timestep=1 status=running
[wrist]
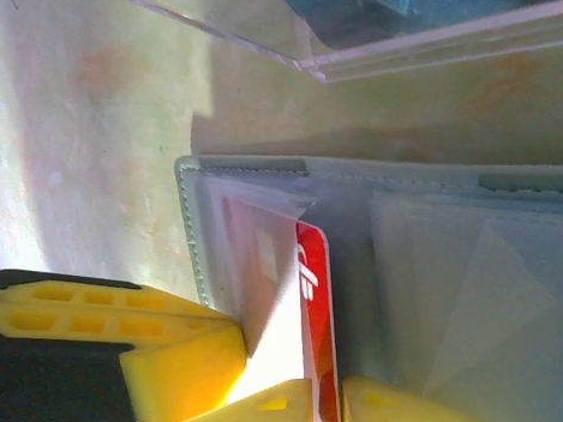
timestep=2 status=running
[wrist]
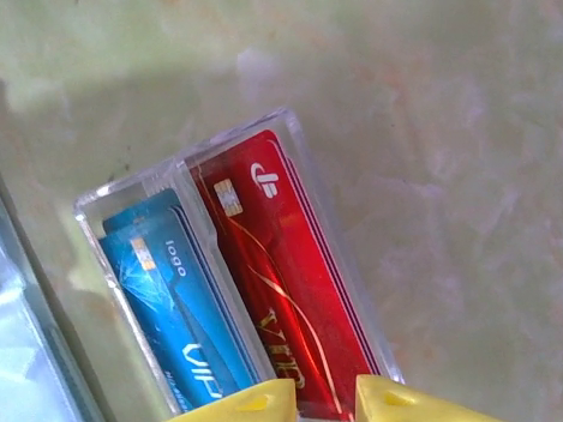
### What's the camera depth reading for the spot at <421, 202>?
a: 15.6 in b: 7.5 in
b: 7.5 in

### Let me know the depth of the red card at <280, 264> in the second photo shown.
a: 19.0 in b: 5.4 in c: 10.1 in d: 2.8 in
b: 5.4 in

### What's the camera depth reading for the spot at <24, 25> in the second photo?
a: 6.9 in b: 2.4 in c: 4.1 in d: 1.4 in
a: 6.9 in

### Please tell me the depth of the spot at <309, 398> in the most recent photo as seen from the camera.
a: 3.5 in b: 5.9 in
b: 5.9 in

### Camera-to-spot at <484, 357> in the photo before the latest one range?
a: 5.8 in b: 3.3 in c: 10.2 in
b: 3.3 in

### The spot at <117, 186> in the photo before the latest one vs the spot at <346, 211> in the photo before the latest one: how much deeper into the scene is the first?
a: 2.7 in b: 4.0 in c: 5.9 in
b: 4.0 in

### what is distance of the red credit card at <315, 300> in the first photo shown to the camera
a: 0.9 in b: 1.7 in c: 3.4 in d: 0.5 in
c: 3.4 in

